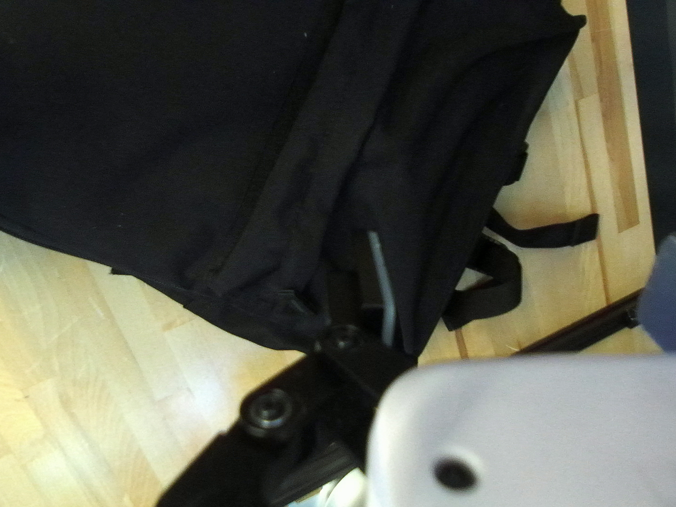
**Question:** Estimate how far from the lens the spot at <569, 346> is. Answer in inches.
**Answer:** approximately 20.5 in

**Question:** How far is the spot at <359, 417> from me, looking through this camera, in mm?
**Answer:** approximately 110 mm

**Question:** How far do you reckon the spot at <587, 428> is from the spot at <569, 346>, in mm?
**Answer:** approximately 499 mm

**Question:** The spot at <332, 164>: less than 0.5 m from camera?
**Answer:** yes

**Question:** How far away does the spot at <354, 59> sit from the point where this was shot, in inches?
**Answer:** approximately 13.0 in

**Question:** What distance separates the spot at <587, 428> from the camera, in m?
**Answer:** approximately 0.071 m

